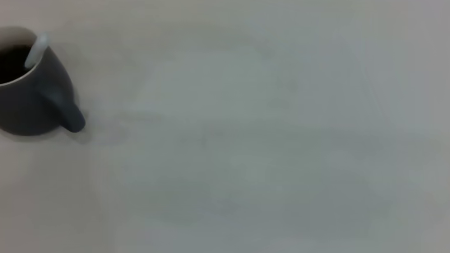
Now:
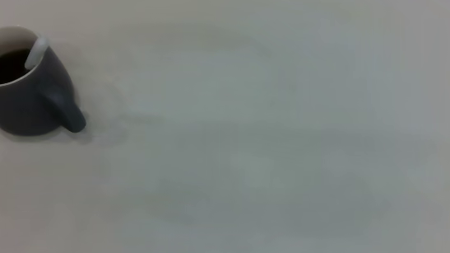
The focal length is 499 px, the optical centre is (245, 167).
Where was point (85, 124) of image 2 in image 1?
[84, 124]
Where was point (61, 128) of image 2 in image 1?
[60, 127]
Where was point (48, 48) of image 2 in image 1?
[48, 47]
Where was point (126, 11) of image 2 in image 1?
[125, 10]
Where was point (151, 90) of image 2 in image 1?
[151, 89]
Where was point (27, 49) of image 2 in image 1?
[27, 47]
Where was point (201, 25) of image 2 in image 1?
[200, 24]
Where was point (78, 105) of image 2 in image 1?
[77, 104]
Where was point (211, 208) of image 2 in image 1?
[211, 208]
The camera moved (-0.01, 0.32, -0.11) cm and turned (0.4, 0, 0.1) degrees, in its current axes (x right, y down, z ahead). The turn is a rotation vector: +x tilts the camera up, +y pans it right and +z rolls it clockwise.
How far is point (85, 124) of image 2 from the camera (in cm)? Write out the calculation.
Same point in image 1: (84, 124)
Lens distortion: small
Without the rotation = (84, 124) rotated by (-0.4, 0, -0.1) degrees = (84, 128)
Shift in y = 128 - 124 = 4 px, too small to triangulate
Depth by eye: about 53.7 cm
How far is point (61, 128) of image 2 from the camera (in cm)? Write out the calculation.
Same point in image 1: (60, 127)
Lens distortion: small
Without the rotation = (60, 127) rotated by (-0.4, 0, -0.1) degrees = (60, 131)
Shift in y = 131 - 128 = 3 px, too small to triangulate
Depth by eye: about 53.8 cm
